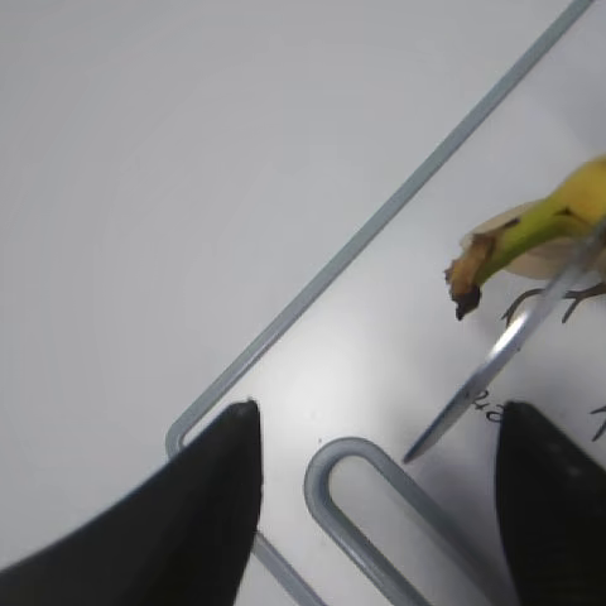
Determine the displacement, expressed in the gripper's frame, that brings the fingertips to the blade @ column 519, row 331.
0.066 m right, 0.045 m down, 0.155 m forward
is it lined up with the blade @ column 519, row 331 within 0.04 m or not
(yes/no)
No
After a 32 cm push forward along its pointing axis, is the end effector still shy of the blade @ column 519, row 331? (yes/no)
No
